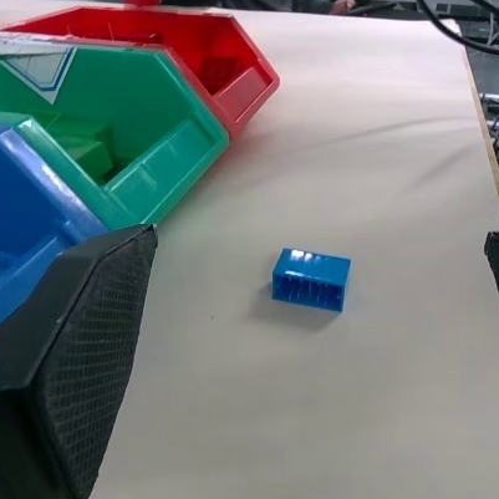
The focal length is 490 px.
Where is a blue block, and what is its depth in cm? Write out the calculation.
Location: (312, 279)
Endpoints: (272, 272), (346, 286)
Size in the image = √((346 - 272)² + (286 - 272)²) = 75 px
Actual size ≈ 3.2 cm
Distance from the camera = focal length · actual size / size in the image = 490 · 3.2 / 75 = 20.9 cm
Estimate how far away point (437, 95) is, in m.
0.451
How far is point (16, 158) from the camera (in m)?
0.172
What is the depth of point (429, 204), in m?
0.288
